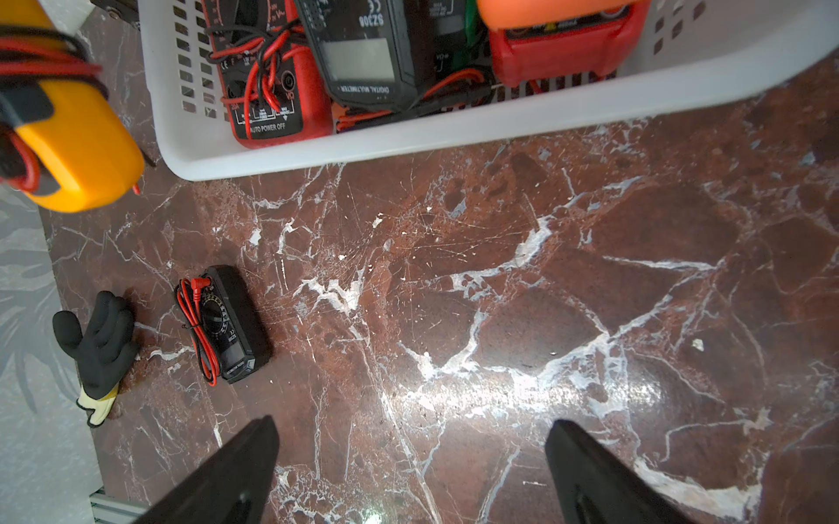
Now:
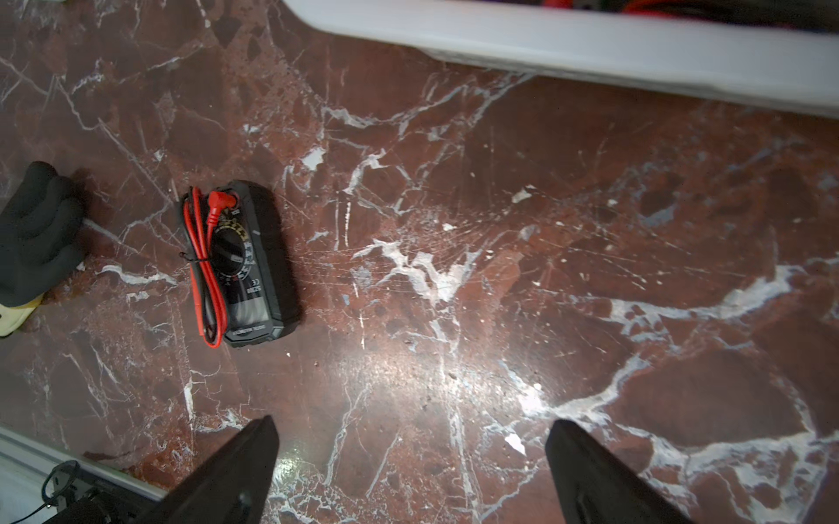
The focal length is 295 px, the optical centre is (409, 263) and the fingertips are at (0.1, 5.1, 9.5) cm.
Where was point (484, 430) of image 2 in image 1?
[404, 400]
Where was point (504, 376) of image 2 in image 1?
[404, 353]
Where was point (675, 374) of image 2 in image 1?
[506, 317]
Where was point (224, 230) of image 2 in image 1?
[208, 302]
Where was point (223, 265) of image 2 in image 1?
[213, 327]
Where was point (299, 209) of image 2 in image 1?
[255, 274]
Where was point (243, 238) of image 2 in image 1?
[219, 304]
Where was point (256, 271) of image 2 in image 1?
[231, 324]
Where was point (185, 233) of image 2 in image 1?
[181, 311]
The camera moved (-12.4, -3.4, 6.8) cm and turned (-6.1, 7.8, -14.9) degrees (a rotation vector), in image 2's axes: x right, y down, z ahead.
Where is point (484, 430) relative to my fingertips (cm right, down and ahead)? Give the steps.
Match in image 1: (404, 400)
Lens distortion: small
Without the rotation = (404, 400) rotated by (6.1, -7.8, 14.9) degrees = (334, 355)
Shift in x = 334 - 484 = -150 px
Pixels from centre = 334 - 409 = -75 px
Depth = (focal length × move right - pixels from centre × move ahead) / shift = (295 × (-12.4) - (-75) × 6.8) / (-150) = (-3658 - (-510)) / (-150) = -3148 / (-150) = 21.0 cm
Right of the camera ≈ 5.4 cm
Down from the camera ≈ 11.1 cm
Offset = (right, down, depth) - fingertips = (5.4, 11.1, 21.0) - (0.1, 5.1, 9.5) = (5.3, 6.0, 11.5) cm
Between the fingers? no
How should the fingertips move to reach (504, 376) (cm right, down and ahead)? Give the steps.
Match in image 1: (404, 353)
Lens distortion: small
Without the rotation = (404, 353) rotated by (6.1, -7.8, 14.9) degrees = (346, 312)
Shift in x = 346 - 504 = -158 px
Pixels from centre = 346 - 409 = -63 px
Depth = (focal length × move right - pixels from centre × move ahead) / shift = (295 × (-12.4) - (-63) × 6.8) / (-158) = (-3658 - (-428.4)) / (-158) = -3229.6 / (-158) = 20.4 cm
Right of the camera ≈ 6.6 cm
Down from the camera ≈ 7.3 cm
Offset = (right, down, depth) - fingertips = (6.6, 7.3, 20.4) - (0.1, 5.1, 9.5) = (6.5, 2.2, 10.9) cm
Between the fingers? no
